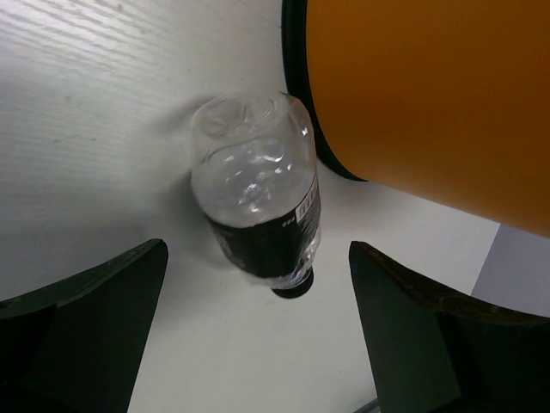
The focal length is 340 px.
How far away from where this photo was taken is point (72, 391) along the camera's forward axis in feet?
0.27

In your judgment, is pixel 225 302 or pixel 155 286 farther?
pixel 225 302

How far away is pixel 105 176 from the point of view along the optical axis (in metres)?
0.15

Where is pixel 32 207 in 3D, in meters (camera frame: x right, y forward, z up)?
(-0.097, 0.137, 0.001)

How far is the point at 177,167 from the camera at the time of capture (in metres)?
0.17

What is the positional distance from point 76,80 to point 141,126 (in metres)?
0.03

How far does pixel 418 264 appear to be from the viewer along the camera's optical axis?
0.43 meters

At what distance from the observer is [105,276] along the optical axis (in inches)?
3.91

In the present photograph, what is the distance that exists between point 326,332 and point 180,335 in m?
0.17

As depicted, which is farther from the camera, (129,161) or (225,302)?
(225,302)

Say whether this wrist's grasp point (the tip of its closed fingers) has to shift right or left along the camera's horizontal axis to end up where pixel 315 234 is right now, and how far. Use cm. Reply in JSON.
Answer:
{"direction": "right", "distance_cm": 3.0}

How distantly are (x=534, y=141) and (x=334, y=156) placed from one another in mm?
118

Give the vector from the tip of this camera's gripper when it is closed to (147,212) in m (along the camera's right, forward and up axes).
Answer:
(-0.056, 0.020, 0.016)

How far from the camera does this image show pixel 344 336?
0.36 metres

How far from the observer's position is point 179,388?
0.751ft

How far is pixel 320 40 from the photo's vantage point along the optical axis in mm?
168

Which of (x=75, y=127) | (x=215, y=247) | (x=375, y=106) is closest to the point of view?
(x=75, y=127)

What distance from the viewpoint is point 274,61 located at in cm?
18.6

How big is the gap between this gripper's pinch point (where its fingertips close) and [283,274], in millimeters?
27

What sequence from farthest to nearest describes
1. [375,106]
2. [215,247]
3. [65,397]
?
[215,247] > [375,106] > [65,397]

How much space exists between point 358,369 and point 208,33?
0.41 meters

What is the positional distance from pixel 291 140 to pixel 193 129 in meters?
0.05

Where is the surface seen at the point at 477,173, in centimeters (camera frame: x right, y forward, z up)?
(9.2, 14.7, 1.6)

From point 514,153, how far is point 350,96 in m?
0.08

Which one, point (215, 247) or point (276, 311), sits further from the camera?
point (276, 311)

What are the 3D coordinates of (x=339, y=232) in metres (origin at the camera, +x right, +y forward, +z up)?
(0.060, 0.287, -0.019)

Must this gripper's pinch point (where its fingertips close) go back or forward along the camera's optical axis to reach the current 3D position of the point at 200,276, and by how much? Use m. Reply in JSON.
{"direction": "forward", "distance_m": 0.057}
